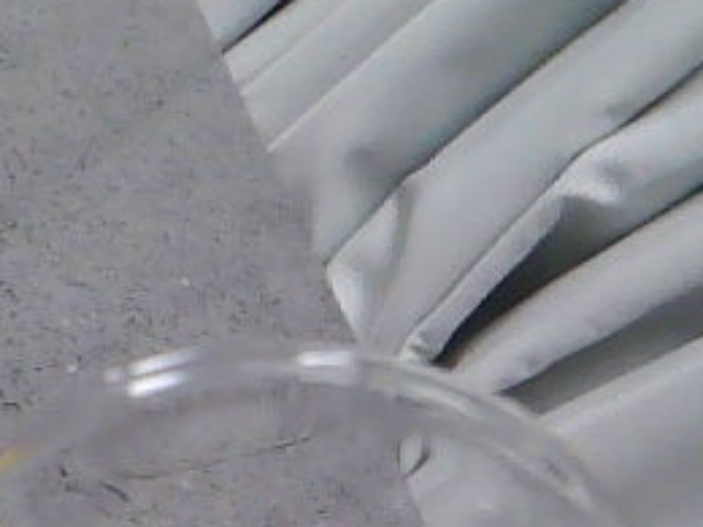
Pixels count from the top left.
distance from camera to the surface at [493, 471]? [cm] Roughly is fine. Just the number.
16
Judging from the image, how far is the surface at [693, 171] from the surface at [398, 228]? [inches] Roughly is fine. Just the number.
6
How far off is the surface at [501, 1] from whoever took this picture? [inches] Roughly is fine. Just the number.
23
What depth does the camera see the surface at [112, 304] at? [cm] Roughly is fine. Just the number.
48
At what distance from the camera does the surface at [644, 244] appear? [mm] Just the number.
545
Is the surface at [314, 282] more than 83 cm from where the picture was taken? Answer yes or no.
No.
